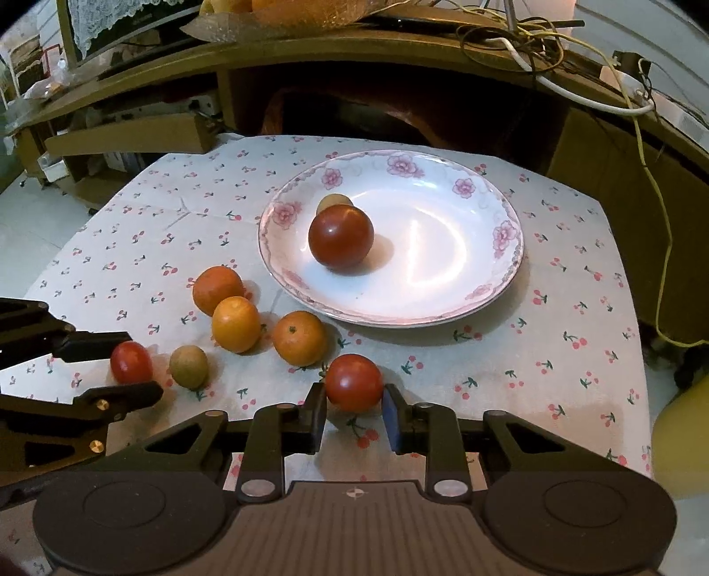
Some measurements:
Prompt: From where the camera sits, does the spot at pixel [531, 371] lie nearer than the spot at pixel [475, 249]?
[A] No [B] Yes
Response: B

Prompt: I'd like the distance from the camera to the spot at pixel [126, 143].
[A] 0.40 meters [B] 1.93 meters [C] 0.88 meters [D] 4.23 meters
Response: A

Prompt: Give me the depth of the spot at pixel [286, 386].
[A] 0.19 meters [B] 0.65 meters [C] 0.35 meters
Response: A

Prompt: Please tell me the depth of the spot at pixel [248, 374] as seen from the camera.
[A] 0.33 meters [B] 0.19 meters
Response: B

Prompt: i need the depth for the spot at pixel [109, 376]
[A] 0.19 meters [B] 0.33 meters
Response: A

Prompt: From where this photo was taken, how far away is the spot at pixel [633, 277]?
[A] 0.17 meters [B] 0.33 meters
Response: B

